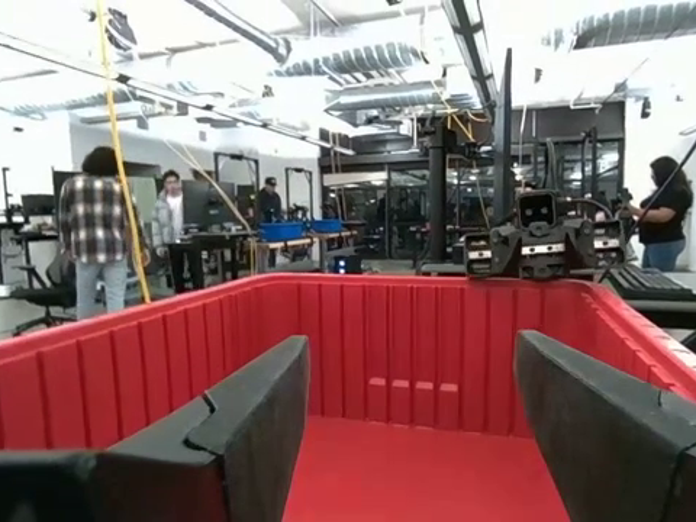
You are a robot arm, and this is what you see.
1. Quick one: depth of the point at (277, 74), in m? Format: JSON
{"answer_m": 4.565}
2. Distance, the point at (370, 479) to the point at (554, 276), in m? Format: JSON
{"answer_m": 0.303}
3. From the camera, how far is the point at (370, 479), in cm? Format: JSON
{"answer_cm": 47.6}
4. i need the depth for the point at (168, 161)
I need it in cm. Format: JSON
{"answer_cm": 561.4}
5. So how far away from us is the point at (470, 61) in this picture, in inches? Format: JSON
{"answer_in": 139.6}
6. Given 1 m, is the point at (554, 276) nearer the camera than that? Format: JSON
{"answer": true}
